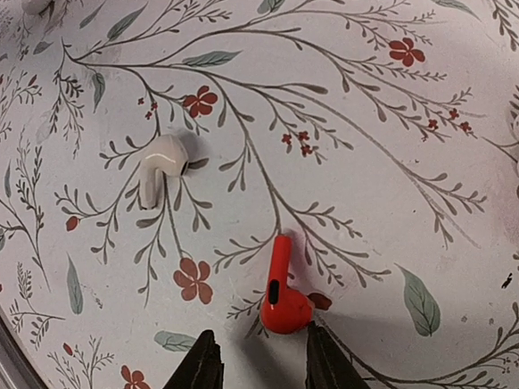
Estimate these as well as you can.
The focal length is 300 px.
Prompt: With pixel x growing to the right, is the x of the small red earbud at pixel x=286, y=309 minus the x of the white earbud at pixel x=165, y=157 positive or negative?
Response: positive

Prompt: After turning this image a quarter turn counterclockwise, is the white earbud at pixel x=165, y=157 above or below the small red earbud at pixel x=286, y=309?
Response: below

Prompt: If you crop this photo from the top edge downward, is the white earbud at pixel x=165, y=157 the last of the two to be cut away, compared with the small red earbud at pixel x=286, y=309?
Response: no

